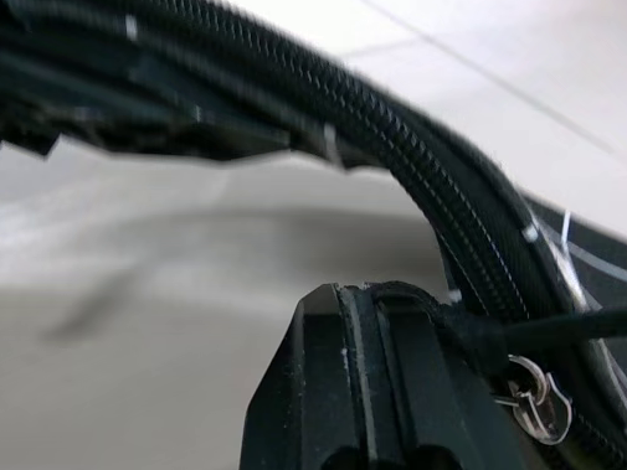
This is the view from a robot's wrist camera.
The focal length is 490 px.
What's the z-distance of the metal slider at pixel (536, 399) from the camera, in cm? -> 8.1 centimeters
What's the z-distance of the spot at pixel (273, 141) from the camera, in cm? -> 9.9 centimeters
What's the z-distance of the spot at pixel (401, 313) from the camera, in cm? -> 7.7 centimeters
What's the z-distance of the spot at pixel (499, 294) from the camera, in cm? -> 8.3 centimeters
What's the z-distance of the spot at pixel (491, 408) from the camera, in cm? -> 6.3 centimeters
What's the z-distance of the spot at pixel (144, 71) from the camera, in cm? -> 9.5 centimeters
